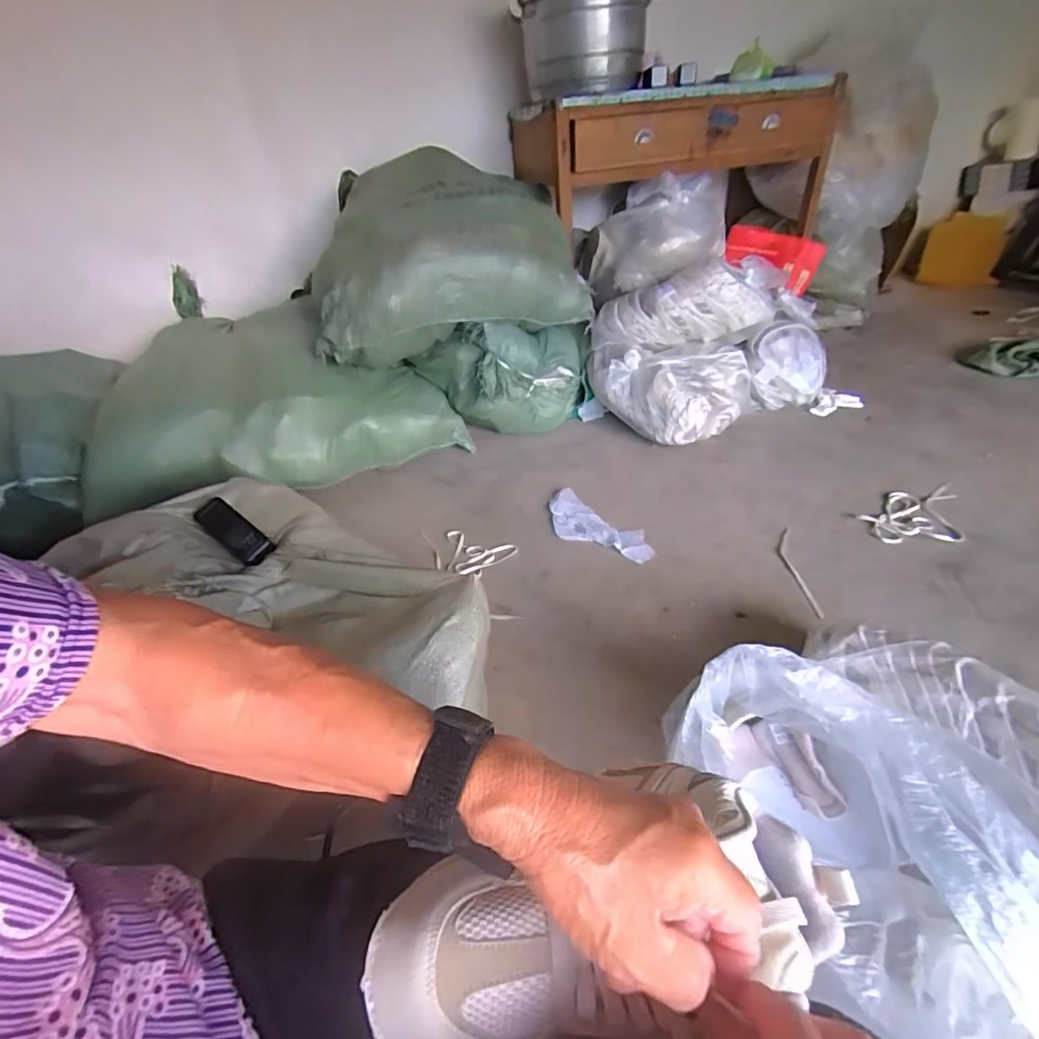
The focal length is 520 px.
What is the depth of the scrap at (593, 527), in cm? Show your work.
Edges: (549, 501), (649, 560)
Actual size ≈ 26.1 cm
Apparent size = √((649 − 549)² + (560 − 501)²) = 116 px
Distance = focal length × actual size / apparent size = 520 × 26.1 / 116 = 117.0 cm
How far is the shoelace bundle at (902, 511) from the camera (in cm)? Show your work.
Edges: (853, 517), (964, 538)
Actual size ≈ 24.1 cm
Apparent size = √((964 − 853)² + (538 − 517)²) = 113 px
Distance = focal length × actual size / apparent size = 520 × 24.1 / 113 = 110.9 cm
